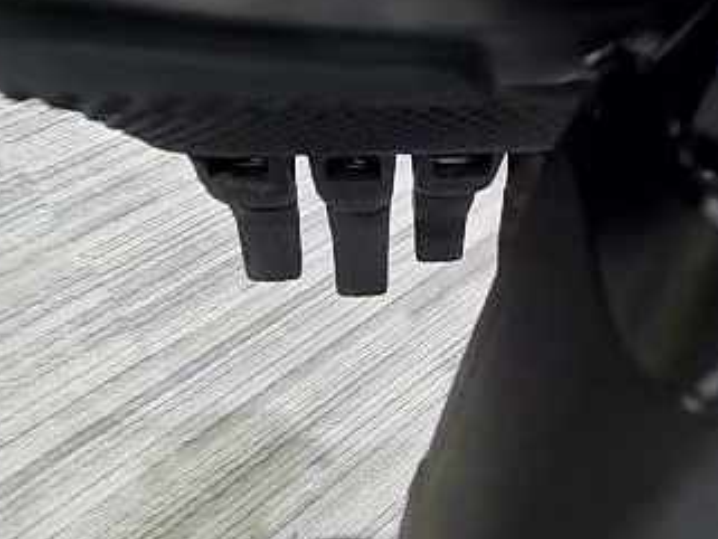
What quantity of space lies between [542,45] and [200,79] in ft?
0.109

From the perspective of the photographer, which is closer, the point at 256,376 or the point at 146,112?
the point at 146,112

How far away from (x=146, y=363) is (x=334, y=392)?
0.169 metres

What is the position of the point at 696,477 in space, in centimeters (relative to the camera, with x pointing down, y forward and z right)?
(1.9, 6.2, 3.2)

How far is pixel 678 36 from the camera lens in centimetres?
6.1

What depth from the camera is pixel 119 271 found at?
2.107 ft

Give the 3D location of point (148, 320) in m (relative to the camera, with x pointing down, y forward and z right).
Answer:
(0.045, 0.636, -0.187)

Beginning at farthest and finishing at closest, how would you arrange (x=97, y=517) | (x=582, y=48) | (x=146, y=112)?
(x=97, y=517) > (x=146, y=112) > (x=582, y=48)

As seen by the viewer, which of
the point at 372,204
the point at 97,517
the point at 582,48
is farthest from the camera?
the point at 97,517

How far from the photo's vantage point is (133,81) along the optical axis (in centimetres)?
6.9

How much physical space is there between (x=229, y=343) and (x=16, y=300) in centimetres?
18.2

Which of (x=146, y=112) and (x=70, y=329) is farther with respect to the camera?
(x=70, y=329)

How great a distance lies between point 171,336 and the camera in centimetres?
63.6

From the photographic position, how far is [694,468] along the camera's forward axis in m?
0.062

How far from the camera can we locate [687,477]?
62 mm

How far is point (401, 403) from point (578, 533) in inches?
23.36

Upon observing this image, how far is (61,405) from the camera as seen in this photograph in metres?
0.610

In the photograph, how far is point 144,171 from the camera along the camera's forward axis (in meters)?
0.667

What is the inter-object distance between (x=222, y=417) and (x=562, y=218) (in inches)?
23.31

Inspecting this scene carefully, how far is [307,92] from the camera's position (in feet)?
0.229

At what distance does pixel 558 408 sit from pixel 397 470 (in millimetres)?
595

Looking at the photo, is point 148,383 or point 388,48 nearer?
point 388,48

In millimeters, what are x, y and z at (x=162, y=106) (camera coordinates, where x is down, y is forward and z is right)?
(-19, 80, -23)
